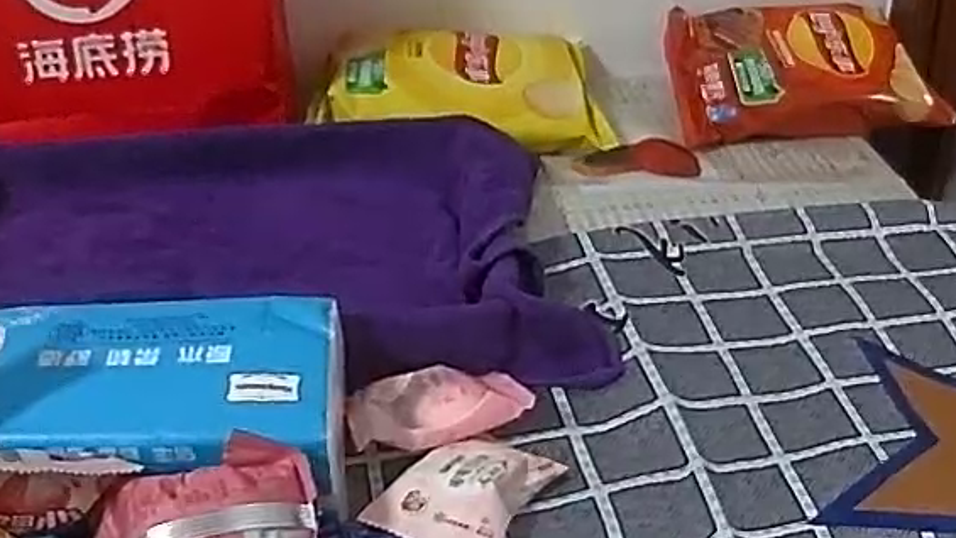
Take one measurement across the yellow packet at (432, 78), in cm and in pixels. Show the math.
True size ~ 16.6 cm
Endpoints: (334, 64), (594, 101)
Size in the image = sqrt((594 - 334)**2 + (101 - 64)**2) = 263 px
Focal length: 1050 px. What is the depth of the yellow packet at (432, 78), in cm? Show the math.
Distance = focal length * true size / size in the image = 1050 * 16.6 / 263 = 66.3 cm
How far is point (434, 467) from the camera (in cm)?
39.3
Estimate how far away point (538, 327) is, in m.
0.450
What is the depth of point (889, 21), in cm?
72.3
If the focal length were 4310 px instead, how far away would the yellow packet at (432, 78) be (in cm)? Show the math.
Distance = focal length * true size / size in the image = 4310 * 16.6 / 263 = 272.0 cm
